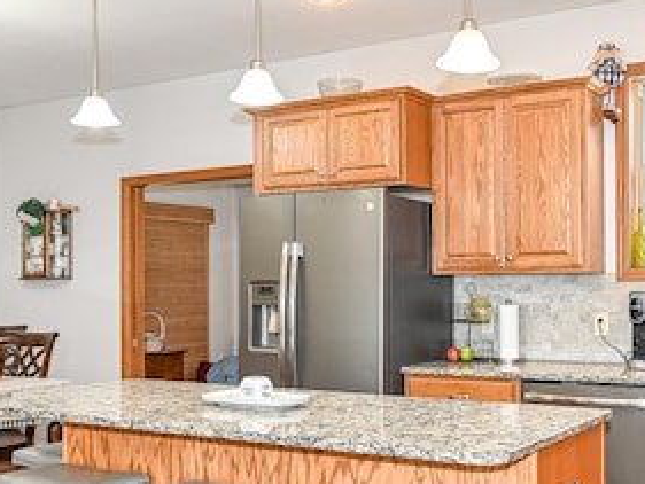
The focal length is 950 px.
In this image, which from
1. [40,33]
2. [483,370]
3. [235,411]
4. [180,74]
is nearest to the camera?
[235,411]

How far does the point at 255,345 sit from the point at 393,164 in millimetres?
1158

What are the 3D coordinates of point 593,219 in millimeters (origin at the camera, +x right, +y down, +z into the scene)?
(1263, -105, 4380)

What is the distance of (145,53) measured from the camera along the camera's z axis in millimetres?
5606

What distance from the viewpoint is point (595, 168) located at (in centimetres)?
439

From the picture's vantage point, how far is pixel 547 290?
4713mm

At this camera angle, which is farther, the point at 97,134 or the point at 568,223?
the point at 97,134

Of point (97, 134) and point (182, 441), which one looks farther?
point (97, 134)

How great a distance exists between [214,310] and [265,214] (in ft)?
13.7

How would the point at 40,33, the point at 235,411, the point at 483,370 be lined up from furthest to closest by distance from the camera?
the point at 40,33
the point at 483,370
the point at 235,411

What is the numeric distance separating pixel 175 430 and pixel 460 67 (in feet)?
4.28

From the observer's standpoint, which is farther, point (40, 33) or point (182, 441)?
point (40, 33)

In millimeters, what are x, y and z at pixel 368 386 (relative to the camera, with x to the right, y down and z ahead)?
(216, 678, 4395)

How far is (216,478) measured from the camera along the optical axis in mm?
2854

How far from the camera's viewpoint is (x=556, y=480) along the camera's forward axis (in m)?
2.45

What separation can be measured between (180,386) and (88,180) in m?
3.54

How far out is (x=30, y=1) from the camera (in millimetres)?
4623

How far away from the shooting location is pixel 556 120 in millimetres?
4421

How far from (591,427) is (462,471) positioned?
462mm

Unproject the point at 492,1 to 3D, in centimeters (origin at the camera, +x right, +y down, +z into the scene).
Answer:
(82, -115, 457)

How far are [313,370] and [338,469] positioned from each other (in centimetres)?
194

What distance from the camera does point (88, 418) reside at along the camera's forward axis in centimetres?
270

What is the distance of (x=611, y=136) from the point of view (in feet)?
14.8
